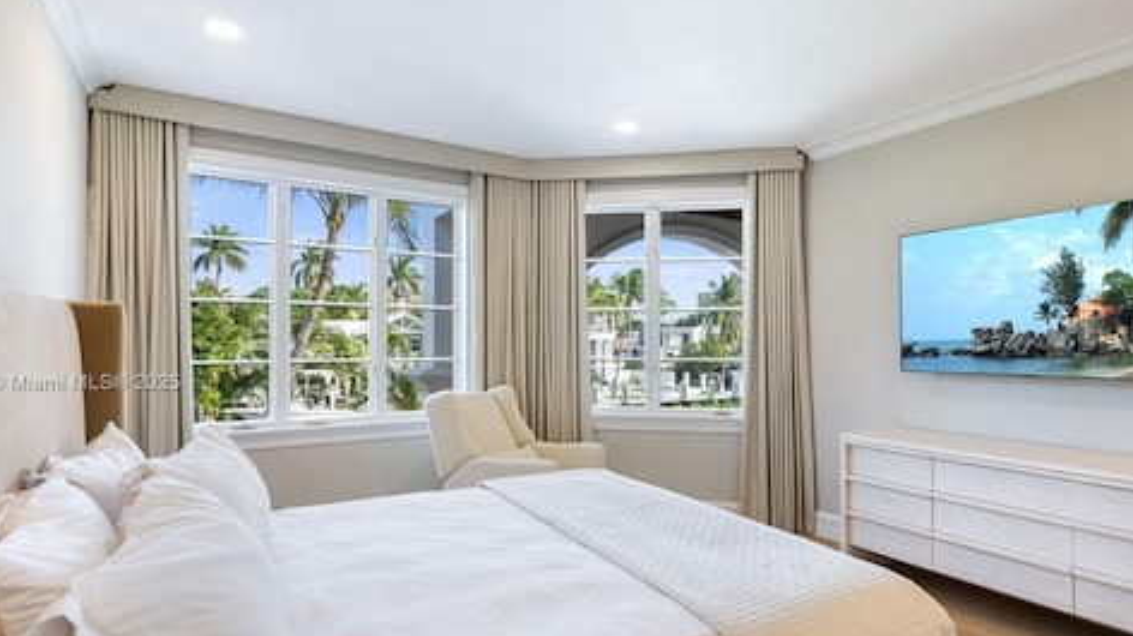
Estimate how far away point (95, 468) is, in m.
1.458
